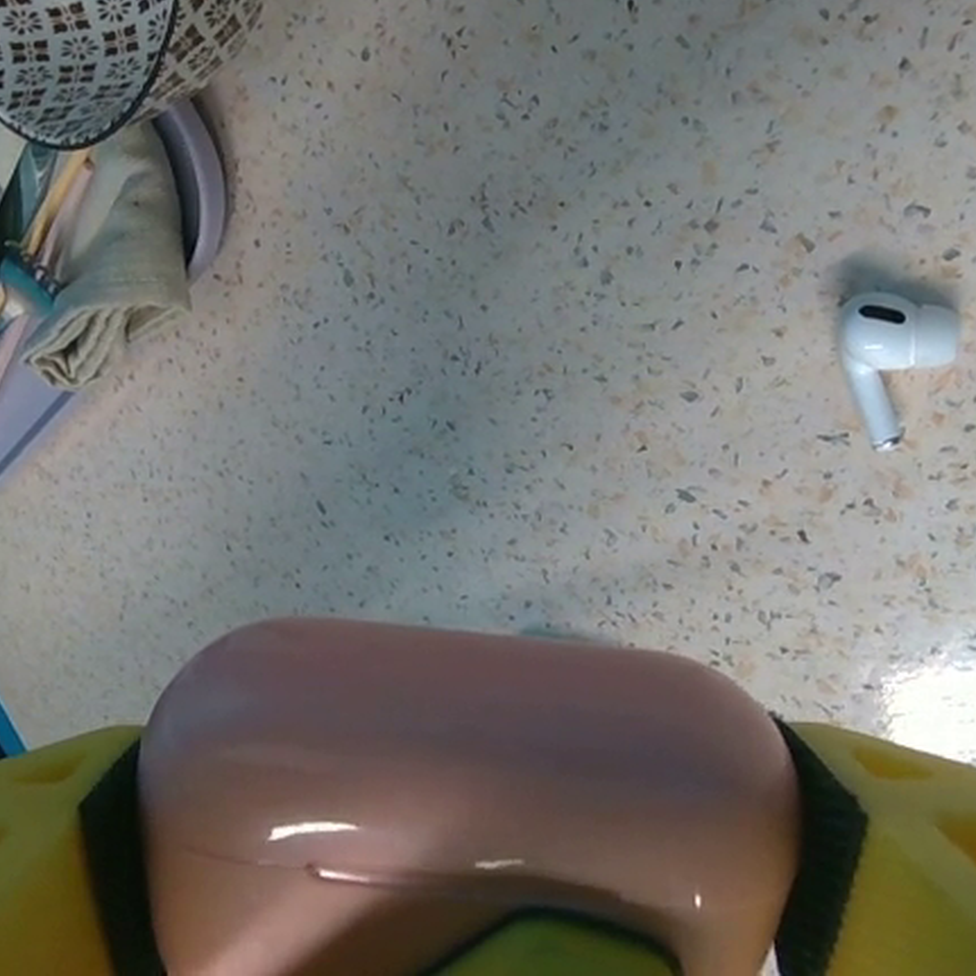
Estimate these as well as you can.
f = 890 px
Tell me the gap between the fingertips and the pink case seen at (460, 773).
I'd put it at 22mm.
